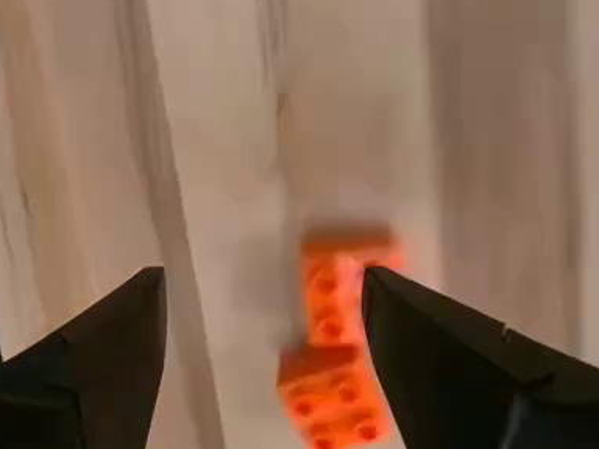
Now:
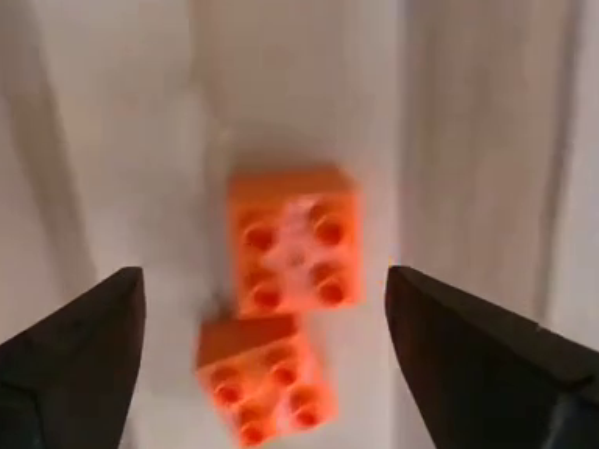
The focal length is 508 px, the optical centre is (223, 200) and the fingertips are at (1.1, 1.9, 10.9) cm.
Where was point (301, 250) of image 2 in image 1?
[358, 293]
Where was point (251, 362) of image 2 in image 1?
[321, 382]
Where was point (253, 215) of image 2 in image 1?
[320, 266]
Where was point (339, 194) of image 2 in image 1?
[388, 250]
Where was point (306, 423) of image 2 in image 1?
[365, 436]
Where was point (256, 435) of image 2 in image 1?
[326, 445]
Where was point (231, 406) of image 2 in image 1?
[305, 418]
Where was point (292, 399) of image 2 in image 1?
[353, 416]
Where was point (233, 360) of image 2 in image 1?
[306, 381]
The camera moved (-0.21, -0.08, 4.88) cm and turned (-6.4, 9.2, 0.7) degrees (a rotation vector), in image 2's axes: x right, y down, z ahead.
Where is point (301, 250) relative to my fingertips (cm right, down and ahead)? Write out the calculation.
In image 1: (358, 293)
Lens distortion: small
With the camera's turn undone = (358, 293) rotated by (6.4, -9.2, -0.7) degrees = (273, 232)
Disparity in x = 273 - 301 = -28 px
Pixels from centre = 273 - 223 = 50 px
Depth = (focal length * move right - pixels from centre * move ahead) / disparity = (508 * (-0.21) - 50 * 4.88) / (-28) = (-106.68 - 244) / (-28) = -350.68 / (-28) = 12.5 cm
Right of the camera = (x - centre x) * depth / focal length = (301 - 223) * 12.5 / 508 = 1.9 cm
Down from the camera = (y - centre y) * depth / focal length = (250 - 200) * 12.5 / 508 = 1.2 cm
Offset = (right, down, depth) - fingertips = (1.9, 1.2, 12.5) - (1.1, 1.9, 10.9) = (0.8, -0.7, 1.6) cm
Would closing now pinch that exact spot? no
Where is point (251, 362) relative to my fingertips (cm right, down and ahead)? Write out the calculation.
In image 1: (321, 382)
Lens distortion: small
With the camera's turn undone = (321, 382) rotated by (6.4, -9.2, -0.7) degrees = (238, 317)
Disparity in y = 317 - 362 = -45 px
Pixels from centre = 317 - 200 = 117 px
Depth = (focal length * move down - pixels from centre * move ahead) / disparity = (508 * (-0.08) - 117 * 4.88) / (-45) = (-40.64 - 570.96) / (-45) = -611.6 / (-45) = 13.6 cm
Right of the camera = (x - centre x) * depth / focal length = (251 - 223) * 13.6 / 508 = 0.7 cm
Down from the camera = (y - centre y) * depth / focal length = (362 - 200) * 13.6 / 508 = 4.3 cm
Offset = (right, down, depth) - fingertips = (0.7, 4.3, 13.6) - (1.1, 1.9, 10.9) = (-0.4, 2.4, 2.7) cm
Would closing now pinch that exact spot? no
